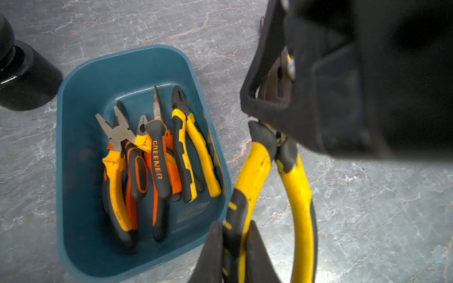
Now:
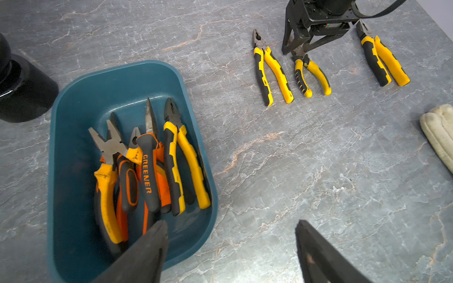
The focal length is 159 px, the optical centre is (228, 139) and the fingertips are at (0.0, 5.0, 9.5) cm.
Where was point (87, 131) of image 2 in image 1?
[93, 117]
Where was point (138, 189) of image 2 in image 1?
[147, 177]
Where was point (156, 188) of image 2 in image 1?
[166, 174]
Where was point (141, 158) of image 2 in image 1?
[151, 145]
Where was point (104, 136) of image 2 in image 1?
[111, 123]
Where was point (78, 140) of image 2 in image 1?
[85, 126]
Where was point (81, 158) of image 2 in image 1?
[88, 145]
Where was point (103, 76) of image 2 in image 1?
[110, 61]
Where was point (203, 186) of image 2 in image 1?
[213, 174]
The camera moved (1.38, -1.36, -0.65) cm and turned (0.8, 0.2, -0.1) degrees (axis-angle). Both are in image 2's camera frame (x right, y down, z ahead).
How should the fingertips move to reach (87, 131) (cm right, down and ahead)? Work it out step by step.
In image 1: (93, 117)
Lens distortion: small, but non-square pixels can throw off triangulation
Estimated depth ≈ 23.1 cm
Right of the camera = (x − centre x) × depth / focal length = (87 − 228) × 23.1 / 159 = -20.5 cm
Down from the camera = (y − centre y) × depth / focal length = (131 − 139) × 23.1 / 159 = -1.2 cm
Offset = (right, down, depth) − fingertips = (-20.5, -1.2, 23.1) − (0.0, 5.0, 9.5) = (-20.5, -6.2, 13.6) cm
If I closed now, would that point be between the fingertips? no
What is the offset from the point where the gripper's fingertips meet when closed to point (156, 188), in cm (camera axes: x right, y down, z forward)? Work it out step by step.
In image 1: (166, 174)
Lens distortion: small, but non-square pixels can throw off triangulation
Estimated depth ≈ 18.0 cm
Right of the camera ≈ -8.2 cm
Down from the camera ≈ 5.2 cm
Offset = (right, down, depth) − fingertips = (-8.2, 5.2, 18.0) − (0.0, 5.0, 9.5) = (-8.2, 0.2, 8.5) cm
If I closed now, would that point be between the fingertips? no
